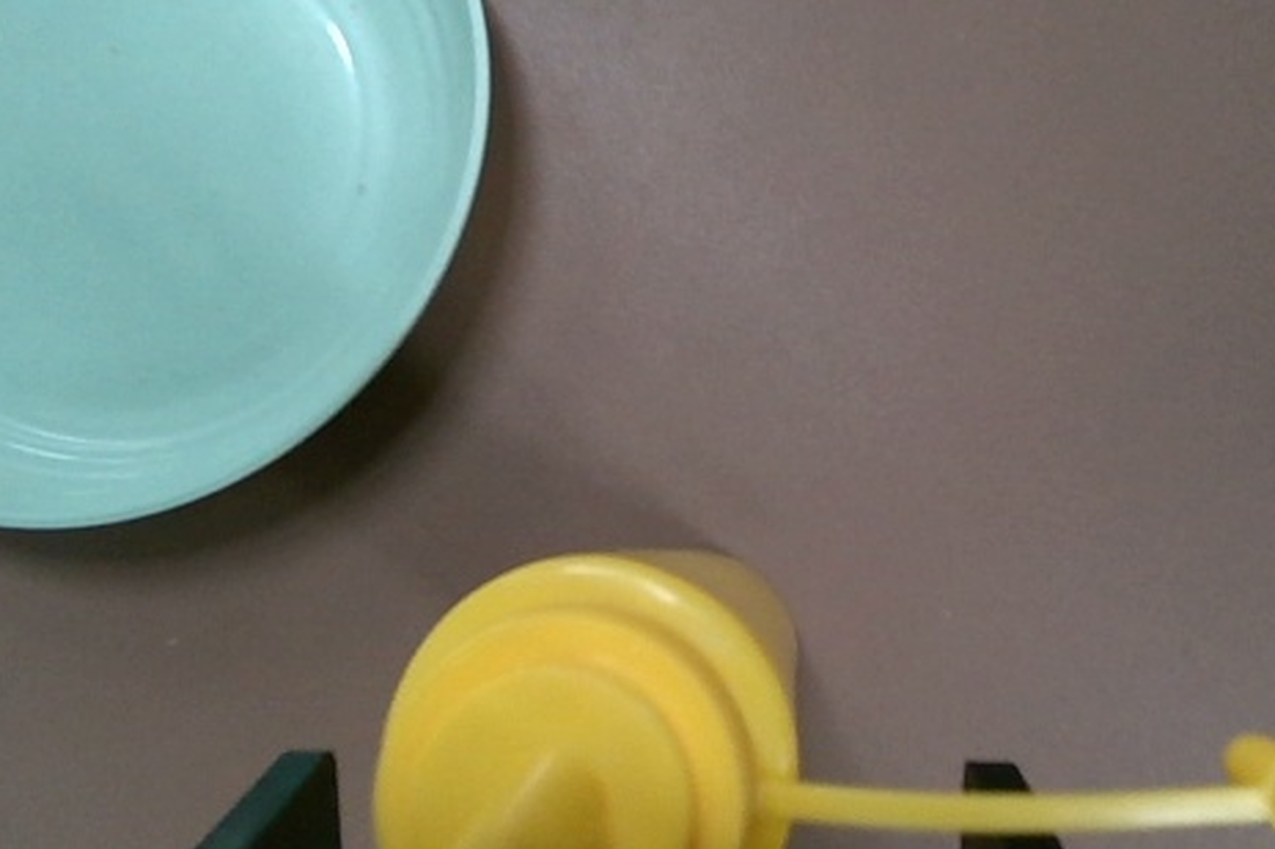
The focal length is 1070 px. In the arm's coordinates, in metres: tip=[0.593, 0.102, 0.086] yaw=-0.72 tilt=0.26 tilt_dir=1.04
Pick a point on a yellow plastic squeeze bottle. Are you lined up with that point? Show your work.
Yellow plastic squeeze bottle: at (592, 792)
Spot straight below the gripper: (659, 784)
Gap right in the image ~ -0.001 m
Gap up in the image ~ 0.013 m
Image right, in the arm's axes = (cos(yaw), sin(yaw)) = (cos(-0.72), sin(-0.72)) = (0.752, -0.659)
Image up, in the arm's axes = (-sin(yaw), cos(yaw)) = (0.659, 0.752)
Move = gap right * image right + gap up * image up = -0.001 * (0.752, -0.659) + 0.013 * (0.659, 0.752) = (0.008, 0.010) m
Target = tip + move = (0.593, 0.102) + (0.008, 0.010) = (0.601, 0.112) m
Length of the move = sqrt(0.008**2 + 0.010**2) = 0.013 m
Lined up (within 0.02 m)? 0.013 < 0.02, so yes
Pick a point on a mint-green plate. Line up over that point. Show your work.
Mint-green plate: at (168, 64)
Spot straight below the gripper: (659, 784)
Gap right in the image ~ -0.137 m
Gap up in the image ~ 0.163 m
Image right, in the arm's axes = (cos(yaw), sin(yaw)) = (cos(-0.72), sin(-0.72)) = (0.752, -0.659)
Image up, in the arm's axes = (-sin(yaw), cos(yaw)) = (0.659, 0.752)
Move = gap right * image right + gap up * image up = -0.137 * (0.752, -0.659) + 0.163 * (0.659, 0.752) = (0.004, 0.213) m
Target = tip + move = (0.593, 0.102) + (0.004, 0.213) = (0.597, 0.315) m
Length of the move = sqrt(0.004**2 + 0.213**2) = 0.213 m
Lined up before the move (within 0.02 m)? 0.213 >= 0.02, so no
